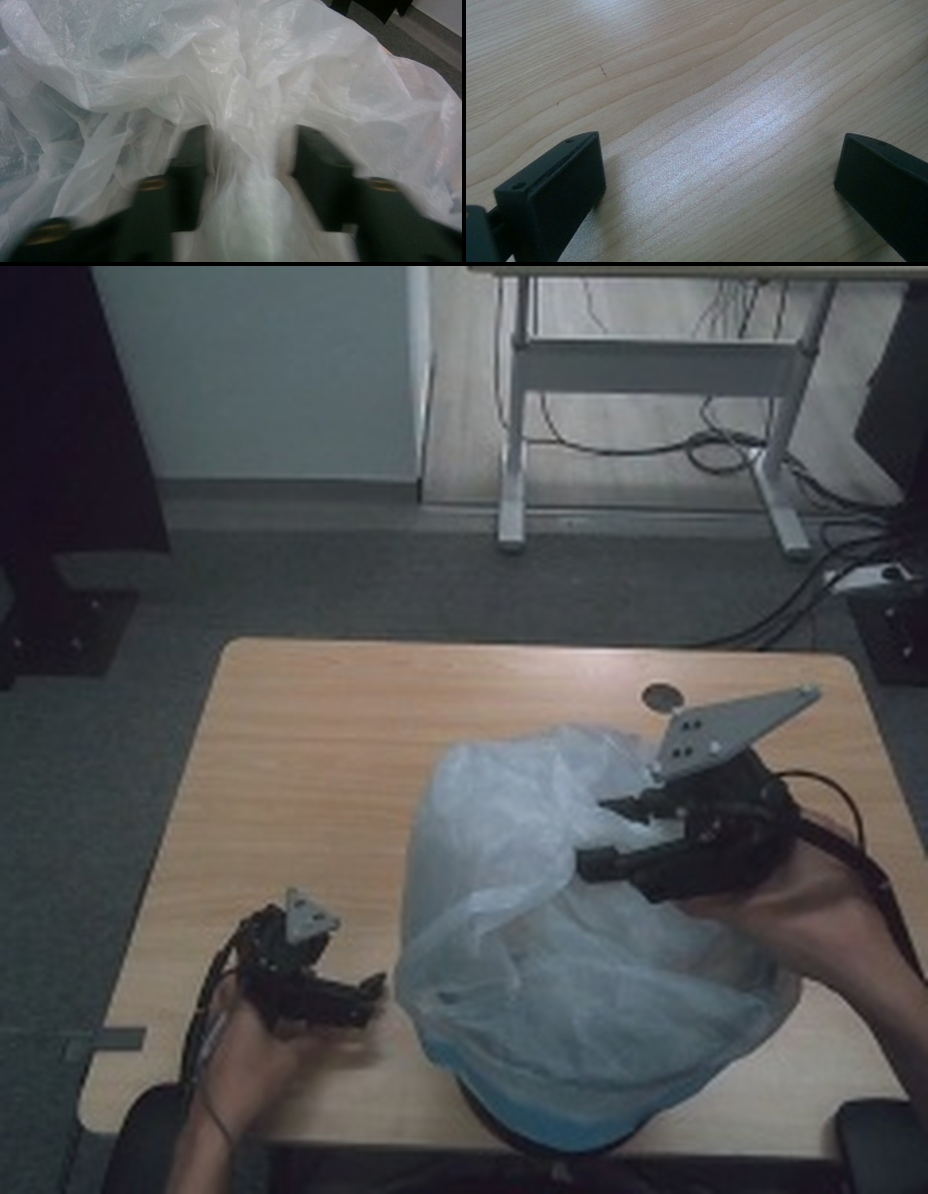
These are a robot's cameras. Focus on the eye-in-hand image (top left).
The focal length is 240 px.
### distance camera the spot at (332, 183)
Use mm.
approx. 71 millimetres

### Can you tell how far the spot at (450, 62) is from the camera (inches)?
approx. 54.3 inches

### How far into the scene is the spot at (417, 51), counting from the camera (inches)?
approx. 56.6 inches

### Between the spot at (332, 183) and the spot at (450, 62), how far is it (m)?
approx. 1.861 metres

